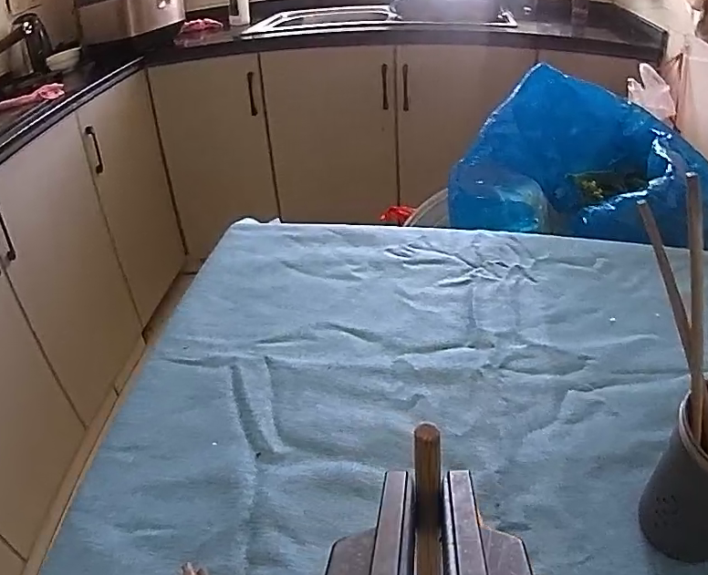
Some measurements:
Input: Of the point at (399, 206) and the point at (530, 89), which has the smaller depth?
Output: The point at (530, 89), by the look of it.
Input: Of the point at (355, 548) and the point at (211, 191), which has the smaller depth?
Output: The point at (355, 548), by the look of it.
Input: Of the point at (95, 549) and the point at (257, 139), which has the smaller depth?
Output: The point at (95, 549), by the look of it.
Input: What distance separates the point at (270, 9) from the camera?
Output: Looks like 1.83 m.
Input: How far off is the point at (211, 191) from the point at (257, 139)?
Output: It comes to 0.25 m.
